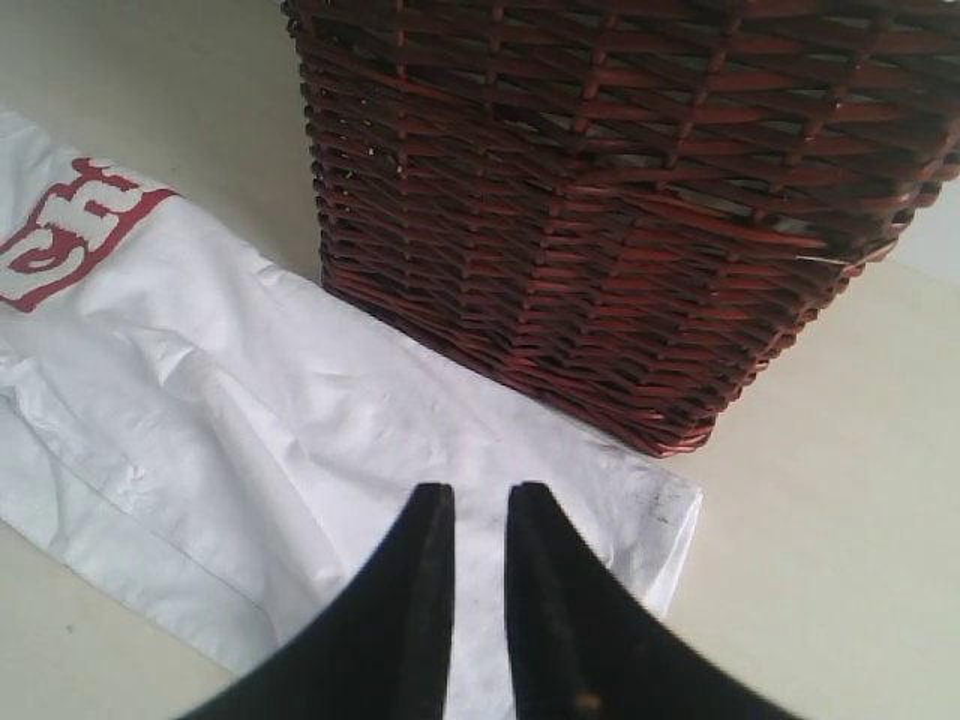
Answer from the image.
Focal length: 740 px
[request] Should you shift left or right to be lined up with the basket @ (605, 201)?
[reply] right
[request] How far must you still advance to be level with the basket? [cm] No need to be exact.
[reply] 22
